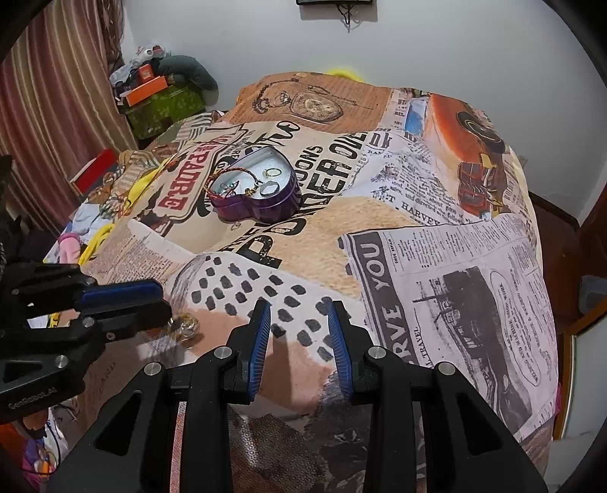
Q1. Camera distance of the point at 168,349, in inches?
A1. Approximately 5.3 inches.

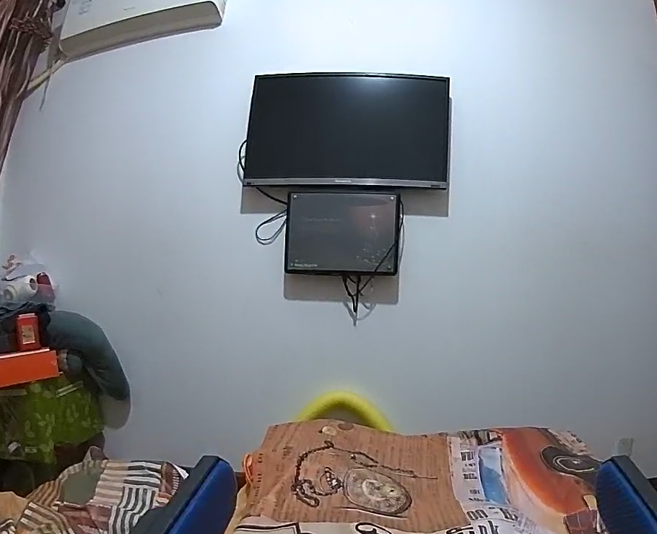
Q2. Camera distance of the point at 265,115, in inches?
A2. Approximately 62.4 inches.

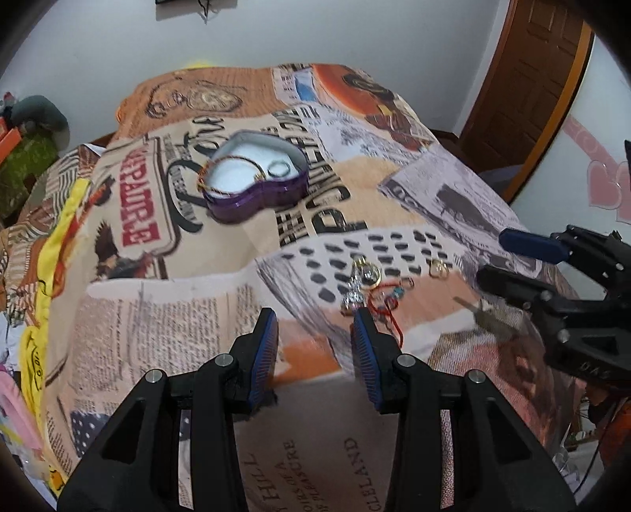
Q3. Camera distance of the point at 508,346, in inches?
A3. Approximately 4.3 inches.

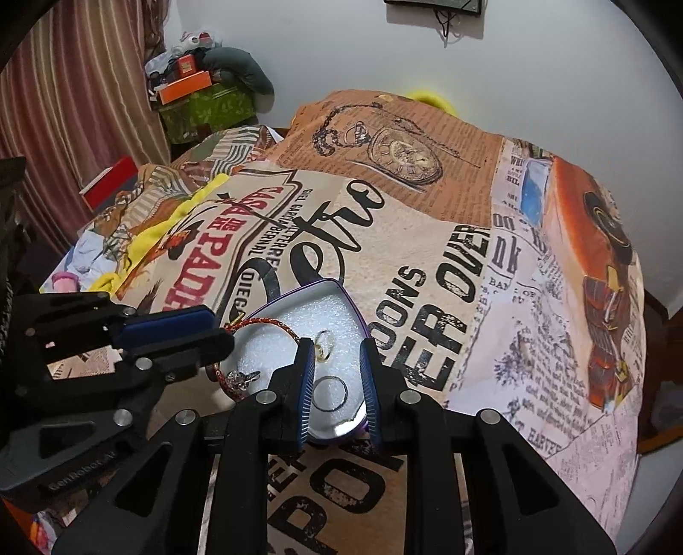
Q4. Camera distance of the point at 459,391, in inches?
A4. Approximately 6.0 inches.

